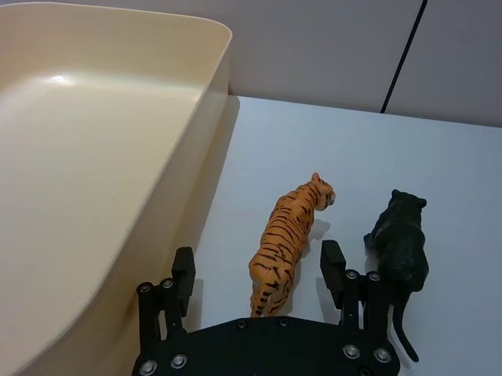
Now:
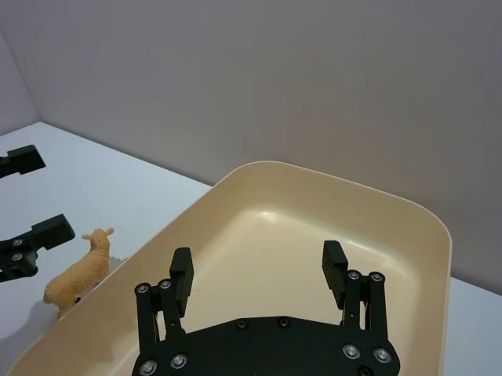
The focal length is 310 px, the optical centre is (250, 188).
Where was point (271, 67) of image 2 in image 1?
out of view
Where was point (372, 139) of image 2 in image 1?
out of view
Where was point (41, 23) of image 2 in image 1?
out of view
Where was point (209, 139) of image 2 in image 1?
out of view
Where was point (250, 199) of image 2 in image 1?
[31, 61]
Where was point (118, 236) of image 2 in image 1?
out of view
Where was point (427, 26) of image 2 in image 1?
out of view
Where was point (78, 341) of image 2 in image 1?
out of view
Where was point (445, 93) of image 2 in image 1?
out of view
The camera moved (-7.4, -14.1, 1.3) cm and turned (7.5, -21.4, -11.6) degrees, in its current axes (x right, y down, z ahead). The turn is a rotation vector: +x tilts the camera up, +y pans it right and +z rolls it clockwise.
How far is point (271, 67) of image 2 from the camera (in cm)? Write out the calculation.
In image 1: out of view, so can't triangulate
Estimated depth ≈ 33.0 cm
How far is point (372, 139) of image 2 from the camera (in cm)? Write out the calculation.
In image 1: out of view, so can't triangulate
Estimated depth ≈ 31.5 cm
